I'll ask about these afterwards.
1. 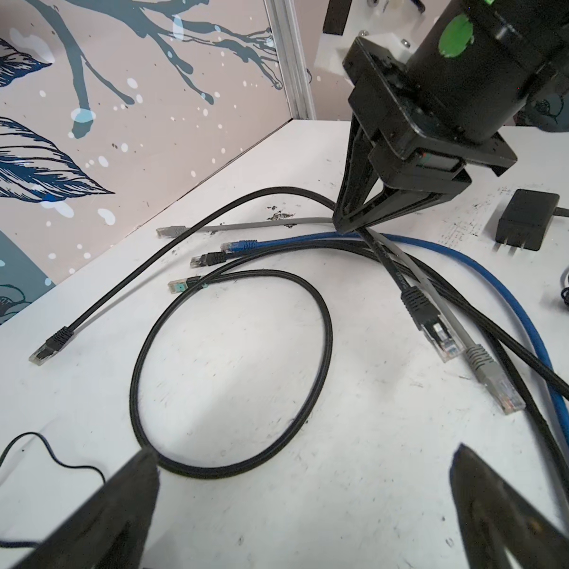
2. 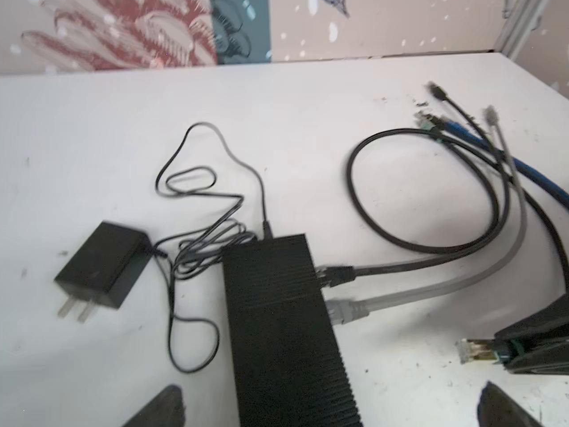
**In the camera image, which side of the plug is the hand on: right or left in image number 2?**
right

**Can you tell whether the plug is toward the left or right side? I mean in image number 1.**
left

